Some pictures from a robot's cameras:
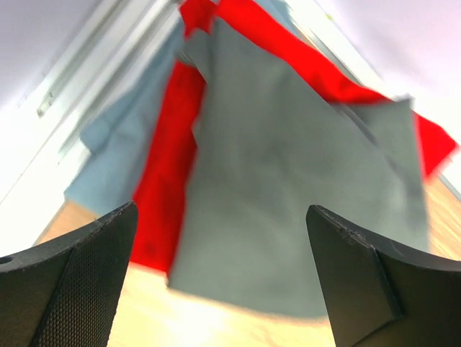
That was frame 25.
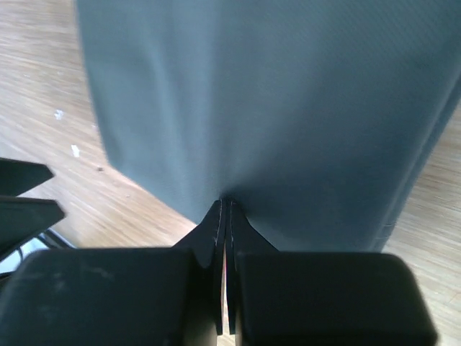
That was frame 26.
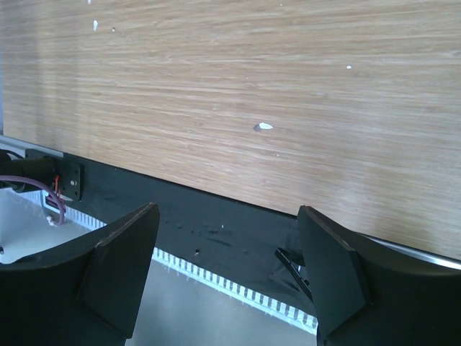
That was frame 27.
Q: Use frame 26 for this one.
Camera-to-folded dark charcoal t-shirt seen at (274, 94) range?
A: Roughly 12.6 centimetres
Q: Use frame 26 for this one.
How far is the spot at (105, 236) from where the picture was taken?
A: Roughly 38.3 centimetres
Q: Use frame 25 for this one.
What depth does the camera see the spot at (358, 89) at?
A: Roughly 21.7 centimetres
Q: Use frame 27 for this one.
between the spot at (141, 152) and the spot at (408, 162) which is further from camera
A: The spot at (141, 152)
